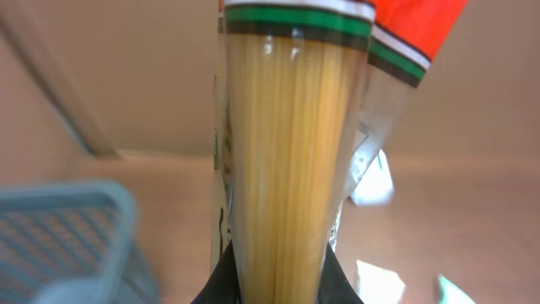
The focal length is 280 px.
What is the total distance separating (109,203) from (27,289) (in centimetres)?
31.7

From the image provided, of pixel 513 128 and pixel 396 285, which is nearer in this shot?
pixel 396 285

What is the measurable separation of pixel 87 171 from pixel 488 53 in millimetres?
1005

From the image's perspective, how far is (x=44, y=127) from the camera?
70.0 centimetres

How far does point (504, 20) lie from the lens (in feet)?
1.708

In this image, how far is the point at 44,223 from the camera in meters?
0.406

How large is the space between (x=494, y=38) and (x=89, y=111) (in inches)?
37.85

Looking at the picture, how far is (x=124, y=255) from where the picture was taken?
0.363m

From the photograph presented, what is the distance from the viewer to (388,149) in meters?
0.779

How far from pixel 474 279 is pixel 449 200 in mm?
186

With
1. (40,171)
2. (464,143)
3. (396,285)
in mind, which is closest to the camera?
(396,285)

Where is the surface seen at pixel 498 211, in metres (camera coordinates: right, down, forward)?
(0.536, 0.138, 0.641)

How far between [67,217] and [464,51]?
785mm

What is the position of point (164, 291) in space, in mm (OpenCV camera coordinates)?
(-210, 271, 532)

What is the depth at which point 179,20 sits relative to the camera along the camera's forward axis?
0.540 meters

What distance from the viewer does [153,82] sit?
2.119 ft

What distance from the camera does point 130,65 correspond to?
61.6 cm

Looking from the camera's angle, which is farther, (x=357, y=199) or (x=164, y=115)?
(x=164, y=115)

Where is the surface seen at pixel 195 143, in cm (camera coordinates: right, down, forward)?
(-21.8, -2.9, 78.4)

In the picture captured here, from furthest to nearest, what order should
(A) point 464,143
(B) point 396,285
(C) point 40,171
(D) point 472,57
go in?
(A) point 464,143, (C) point 40,171, (D) point 472,57, (B) point 396,285

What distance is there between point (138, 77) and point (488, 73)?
79.7 cm

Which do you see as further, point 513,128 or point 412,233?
point 513,128

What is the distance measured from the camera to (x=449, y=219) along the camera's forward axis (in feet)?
2.062
